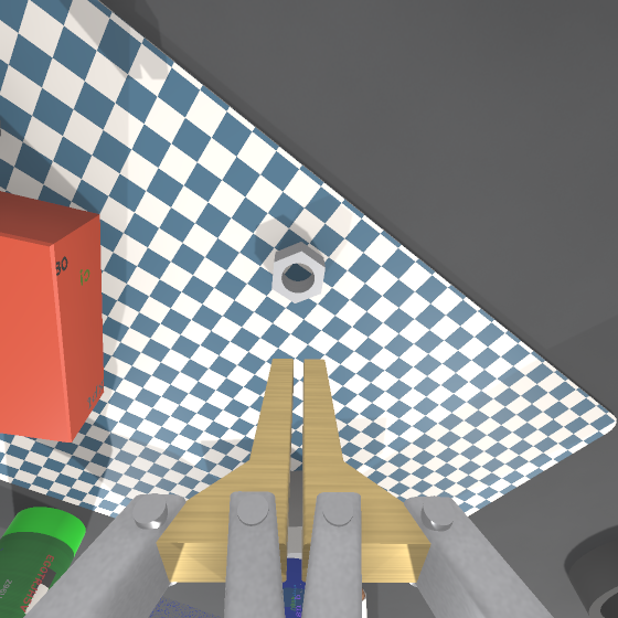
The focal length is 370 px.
| TCP centering move for the spot at pixel <601, 255> | 0.124 m right, 0.004 m up. |
| Cam view up-or-down from the gripper axis for the spot at pixel <461, 472> | Down. |
| EE-frame vertical error the spot at pixel <88, 93> | 0.061 m up. |
